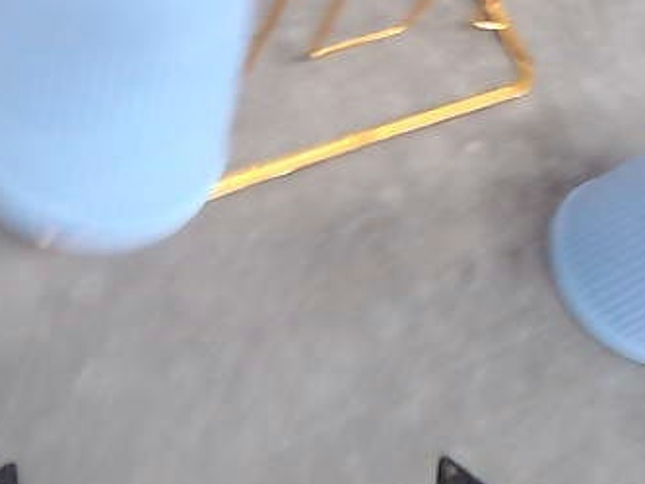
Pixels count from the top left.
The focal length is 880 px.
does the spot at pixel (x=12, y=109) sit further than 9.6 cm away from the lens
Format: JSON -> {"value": true}
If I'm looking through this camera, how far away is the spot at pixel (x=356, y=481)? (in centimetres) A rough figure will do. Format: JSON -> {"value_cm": 30}
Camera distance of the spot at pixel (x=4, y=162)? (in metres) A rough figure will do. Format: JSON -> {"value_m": 0.25}
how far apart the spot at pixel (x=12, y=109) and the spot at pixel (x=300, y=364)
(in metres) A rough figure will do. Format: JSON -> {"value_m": 0.14}
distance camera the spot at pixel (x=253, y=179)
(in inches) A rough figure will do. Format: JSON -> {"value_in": 13}
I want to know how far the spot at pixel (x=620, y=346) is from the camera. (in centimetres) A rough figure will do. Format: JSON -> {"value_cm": 36}
